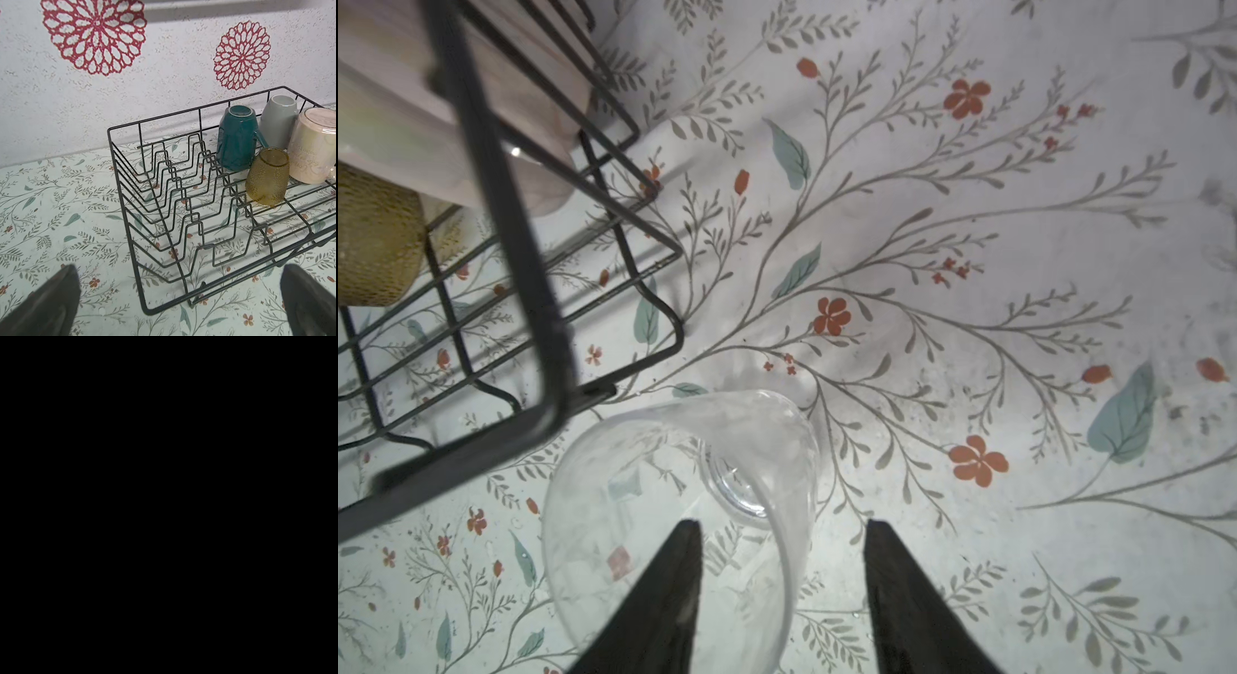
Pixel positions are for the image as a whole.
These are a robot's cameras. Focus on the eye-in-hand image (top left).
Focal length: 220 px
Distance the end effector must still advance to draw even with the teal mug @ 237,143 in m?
0.321
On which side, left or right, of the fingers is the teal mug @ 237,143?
right
